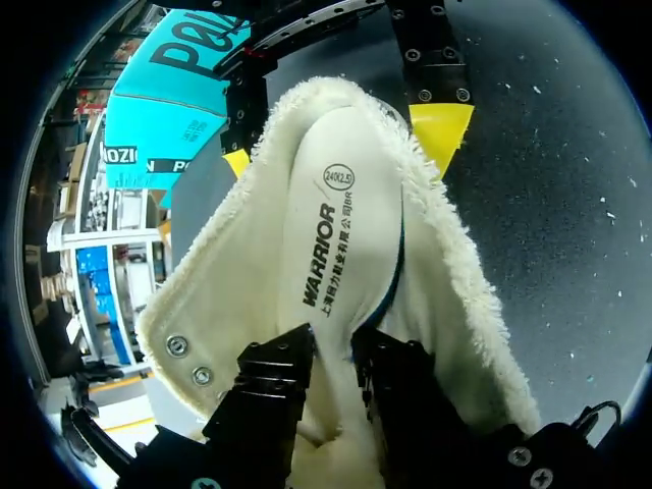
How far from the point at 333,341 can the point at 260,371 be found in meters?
0.040

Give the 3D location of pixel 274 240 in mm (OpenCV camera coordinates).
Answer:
(-27, -5, 98)

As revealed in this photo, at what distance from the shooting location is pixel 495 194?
0.240ft

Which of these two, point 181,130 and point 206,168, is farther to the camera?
point 206,168

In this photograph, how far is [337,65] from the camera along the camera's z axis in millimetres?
111

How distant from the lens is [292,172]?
94mm

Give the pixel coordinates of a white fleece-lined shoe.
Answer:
[234, 295]

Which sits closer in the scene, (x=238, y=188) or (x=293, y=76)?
(x=238, y=188)

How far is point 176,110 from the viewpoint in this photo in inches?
5.74

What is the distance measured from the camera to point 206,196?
229 mm

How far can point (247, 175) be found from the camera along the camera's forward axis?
8.0 centimetres

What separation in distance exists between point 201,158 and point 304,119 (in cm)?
24.5

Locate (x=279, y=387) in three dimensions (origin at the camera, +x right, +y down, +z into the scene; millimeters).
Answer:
(-18, 48, 63)

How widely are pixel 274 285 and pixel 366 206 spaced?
0.189 ft

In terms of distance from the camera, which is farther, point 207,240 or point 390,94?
point 390,94

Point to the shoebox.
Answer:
(168, 102)

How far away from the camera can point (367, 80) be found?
101 mm

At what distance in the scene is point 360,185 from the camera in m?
0.085

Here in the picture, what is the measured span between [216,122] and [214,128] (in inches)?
0.55
